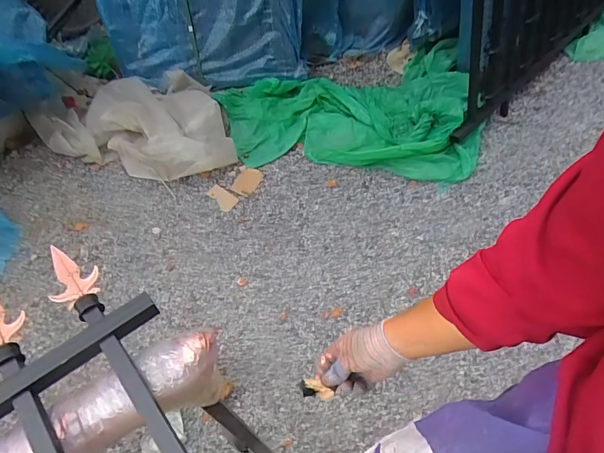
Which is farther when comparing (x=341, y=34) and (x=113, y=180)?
(x=341, y=34)

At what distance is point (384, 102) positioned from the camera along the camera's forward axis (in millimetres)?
1746

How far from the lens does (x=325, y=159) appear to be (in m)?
1.637

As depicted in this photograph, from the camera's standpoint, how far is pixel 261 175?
162.3 cm

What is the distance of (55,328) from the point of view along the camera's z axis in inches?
50.21

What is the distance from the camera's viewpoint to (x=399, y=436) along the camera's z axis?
0.522m

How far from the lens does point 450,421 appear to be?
1.466 feet

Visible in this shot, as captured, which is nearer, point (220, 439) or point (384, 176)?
point (220, 439)

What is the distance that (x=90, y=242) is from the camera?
4.744 ft

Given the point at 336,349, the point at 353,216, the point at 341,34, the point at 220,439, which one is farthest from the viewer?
the point at 341,34

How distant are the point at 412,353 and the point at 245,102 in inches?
56.91

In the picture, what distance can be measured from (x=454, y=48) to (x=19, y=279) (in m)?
2.155

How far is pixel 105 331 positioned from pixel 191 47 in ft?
4.420

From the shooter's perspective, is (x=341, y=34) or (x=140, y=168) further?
(x=341, y=34)

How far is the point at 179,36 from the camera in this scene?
5.359ft

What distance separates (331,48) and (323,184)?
852 mm

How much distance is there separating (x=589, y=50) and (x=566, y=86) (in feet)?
1.347

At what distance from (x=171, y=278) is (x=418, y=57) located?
1596mm

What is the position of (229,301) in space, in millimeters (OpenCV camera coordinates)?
(-236, 245, 1340)

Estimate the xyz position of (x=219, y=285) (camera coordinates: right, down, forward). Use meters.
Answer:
(-0.276, 0.199, 1.378)

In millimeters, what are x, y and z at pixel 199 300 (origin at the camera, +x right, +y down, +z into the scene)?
(-340, 245, 1354)

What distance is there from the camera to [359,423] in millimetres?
1146

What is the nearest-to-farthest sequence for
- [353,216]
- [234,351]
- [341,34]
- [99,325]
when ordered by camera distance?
[99,325]
[234,351]
[353,216]
[341,34]
